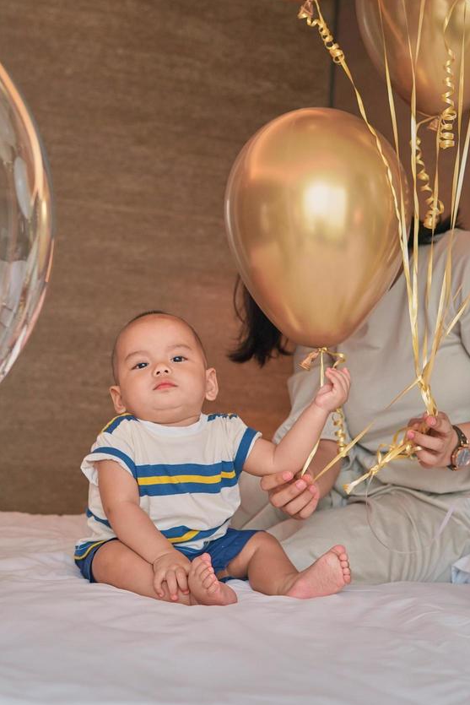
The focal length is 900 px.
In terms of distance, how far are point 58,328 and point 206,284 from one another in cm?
63

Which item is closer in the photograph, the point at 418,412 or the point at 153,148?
the point at 418,412

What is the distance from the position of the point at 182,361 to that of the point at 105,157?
88.1 inches

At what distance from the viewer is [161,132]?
12.1 ft

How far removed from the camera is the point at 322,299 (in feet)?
4.14

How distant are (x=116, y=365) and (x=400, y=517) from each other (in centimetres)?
58

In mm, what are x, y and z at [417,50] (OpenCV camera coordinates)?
(276, -458, 1369)

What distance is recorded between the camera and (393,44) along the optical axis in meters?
1.42

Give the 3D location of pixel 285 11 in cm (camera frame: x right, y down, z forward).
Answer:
(22, -147, 387)

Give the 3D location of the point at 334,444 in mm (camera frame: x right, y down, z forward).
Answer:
(202, 187, 1823)

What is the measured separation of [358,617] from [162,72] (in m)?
2.97

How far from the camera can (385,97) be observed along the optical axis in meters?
3.02

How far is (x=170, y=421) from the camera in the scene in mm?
1571

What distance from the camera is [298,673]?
0.91m

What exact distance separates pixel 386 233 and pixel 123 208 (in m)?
2.49

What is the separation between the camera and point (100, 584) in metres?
1.26

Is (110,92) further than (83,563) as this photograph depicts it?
Yes

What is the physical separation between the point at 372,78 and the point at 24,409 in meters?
1.80

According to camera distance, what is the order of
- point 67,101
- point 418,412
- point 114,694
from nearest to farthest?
point 114,694, point 418,412, point 67,101

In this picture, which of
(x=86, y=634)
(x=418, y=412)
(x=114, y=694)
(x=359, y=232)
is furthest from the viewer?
(x=418, y=412)

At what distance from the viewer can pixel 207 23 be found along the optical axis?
3743mm

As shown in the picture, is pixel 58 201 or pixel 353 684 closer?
pixel 353 684

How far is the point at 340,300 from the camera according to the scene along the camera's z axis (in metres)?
1.27
